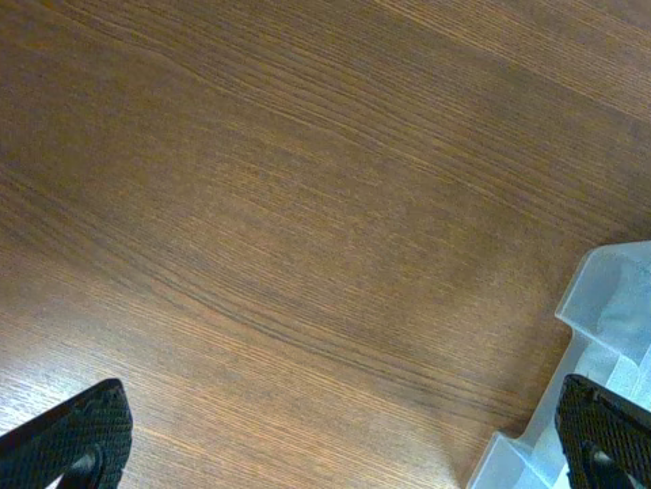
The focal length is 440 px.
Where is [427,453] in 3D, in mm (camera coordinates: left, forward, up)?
(-83, 349, -168)

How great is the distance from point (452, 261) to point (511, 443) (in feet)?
0.498

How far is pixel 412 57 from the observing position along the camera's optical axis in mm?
341

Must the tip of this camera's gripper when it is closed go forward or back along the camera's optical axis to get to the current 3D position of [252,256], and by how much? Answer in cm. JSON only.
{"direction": "forward", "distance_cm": 25.2}

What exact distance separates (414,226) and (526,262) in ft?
0.312

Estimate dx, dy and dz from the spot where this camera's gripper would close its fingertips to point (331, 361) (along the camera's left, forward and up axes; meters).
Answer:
(-0.001, 0.254, -0.059)

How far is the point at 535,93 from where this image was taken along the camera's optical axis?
339 mm

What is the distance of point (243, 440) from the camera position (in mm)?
352

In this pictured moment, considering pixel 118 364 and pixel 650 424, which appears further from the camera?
pixel 118 364

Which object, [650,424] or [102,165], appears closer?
[650,424]

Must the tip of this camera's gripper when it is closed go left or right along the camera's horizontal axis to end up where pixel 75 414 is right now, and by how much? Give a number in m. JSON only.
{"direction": "left", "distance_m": 0.048}

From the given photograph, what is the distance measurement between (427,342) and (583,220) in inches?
6.25

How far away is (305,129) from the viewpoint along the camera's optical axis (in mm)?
344

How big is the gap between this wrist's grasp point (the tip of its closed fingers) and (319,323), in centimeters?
25.5

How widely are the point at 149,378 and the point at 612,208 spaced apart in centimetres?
39.2

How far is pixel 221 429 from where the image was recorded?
0.352m

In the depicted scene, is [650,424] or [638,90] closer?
[650,424]

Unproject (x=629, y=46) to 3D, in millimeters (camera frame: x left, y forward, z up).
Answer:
(-243, 336, 157)

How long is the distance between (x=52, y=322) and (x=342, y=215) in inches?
9.52

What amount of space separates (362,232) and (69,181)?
230mm

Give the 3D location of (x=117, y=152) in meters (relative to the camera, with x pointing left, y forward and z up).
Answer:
(0.161, 0.347, 0.071)

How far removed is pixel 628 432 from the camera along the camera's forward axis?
2.75 inches

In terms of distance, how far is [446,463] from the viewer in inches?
13.75

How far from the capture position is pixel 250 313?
0.349 m

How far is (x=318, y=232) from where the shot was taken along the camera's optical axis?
0.346 metres
